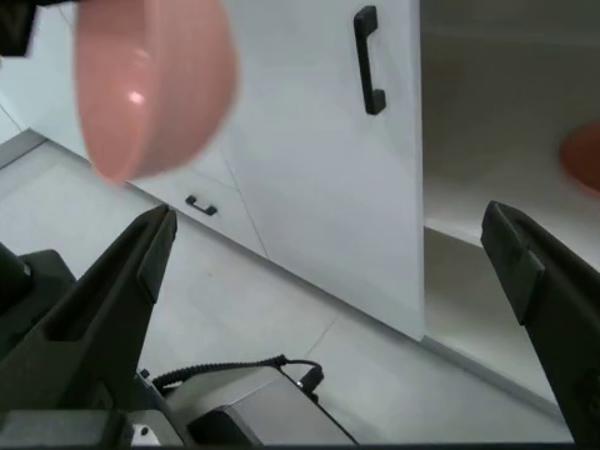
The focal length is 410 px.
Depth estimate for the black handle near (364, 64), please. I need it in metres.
0.373 m
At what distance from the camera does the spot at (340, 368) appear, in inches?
32.7 in
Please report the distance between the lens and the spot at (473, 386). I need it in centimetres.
74.3 cm
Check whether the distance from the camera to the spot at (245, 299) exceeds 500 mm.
yep
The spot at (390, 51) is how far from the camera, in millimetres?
366 mm
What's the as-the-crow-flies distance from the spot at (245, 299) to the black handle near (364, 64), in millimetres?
745 mm
